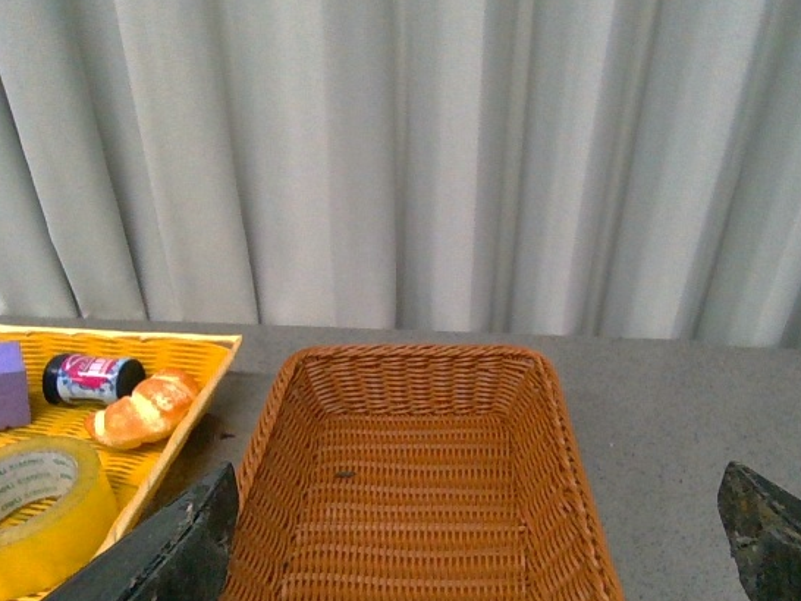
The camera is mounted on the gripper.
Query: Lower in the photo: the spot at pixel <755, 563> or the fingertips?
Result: The spot at pixel <755, 563>.
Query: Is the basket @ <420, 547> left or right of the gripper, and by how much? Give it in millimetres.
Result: Left: 8 mm.
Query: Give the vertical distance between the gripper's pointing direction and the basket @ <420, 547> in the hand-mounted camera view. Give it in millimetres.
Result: Down: 263 mm.
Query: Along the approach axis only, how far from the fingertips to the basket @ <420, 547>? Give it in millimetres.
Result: 213 mm.
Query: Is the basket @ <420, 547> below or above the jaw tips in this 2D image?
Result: Below.
